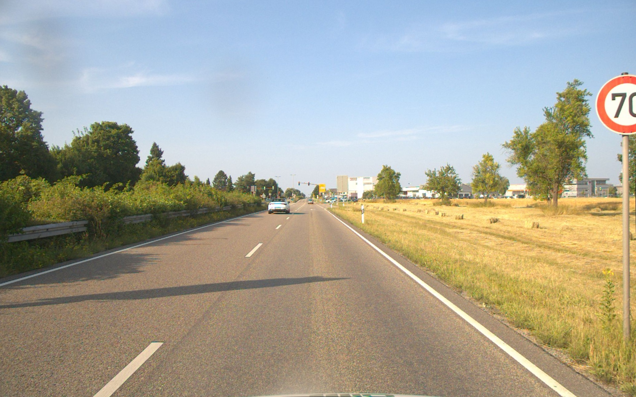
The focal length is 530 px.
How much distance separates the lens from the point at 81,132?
65788 mm

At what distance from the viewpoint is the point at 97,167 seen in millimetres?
62631

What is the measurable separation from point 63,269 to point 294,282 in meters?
5.04

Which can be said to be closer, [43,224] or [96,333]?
[96,333]

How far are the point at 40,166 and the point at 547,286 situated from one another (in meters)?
51.7

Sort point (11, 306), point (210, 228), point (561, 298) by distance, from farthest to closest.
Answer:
point (210, 228)
point (561, 298)
point (11, 306)

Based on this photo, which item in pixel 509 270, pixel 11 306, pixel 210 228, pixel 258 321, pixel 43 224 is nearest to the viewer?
pixel 258 321

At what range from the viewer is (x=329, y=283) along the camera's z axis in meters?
9.53

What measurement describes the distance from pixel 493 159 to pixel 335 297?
215ft

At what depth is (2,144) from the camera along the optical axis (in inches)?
1701

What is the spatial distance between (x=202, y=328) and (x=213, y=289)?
258 cm

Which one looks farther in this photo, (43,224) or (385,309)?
(43,224)

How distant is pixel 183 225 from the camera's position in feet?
80.6

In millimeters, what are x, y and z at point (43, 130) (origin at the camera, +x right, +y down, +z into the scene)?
(-24660, -5429, 47149)

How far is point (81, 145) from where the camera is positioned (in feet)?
203

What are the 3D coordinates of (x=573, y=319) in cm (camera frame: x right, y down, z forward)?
(323, 152, 690)

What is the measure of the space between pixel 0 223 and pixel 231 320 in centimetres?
637

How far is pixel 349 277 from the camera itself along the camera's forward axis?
1025 cm

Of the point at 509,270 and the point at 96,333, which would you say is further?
the point at 509,270

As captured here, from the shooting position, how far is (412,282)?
9.64m

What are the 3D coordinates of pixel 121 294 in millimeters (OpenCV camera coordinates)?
(-3097, 1456, 8206)

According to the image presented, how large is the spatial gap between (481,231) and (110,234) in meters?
18.0

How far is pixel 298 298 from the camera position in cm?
808
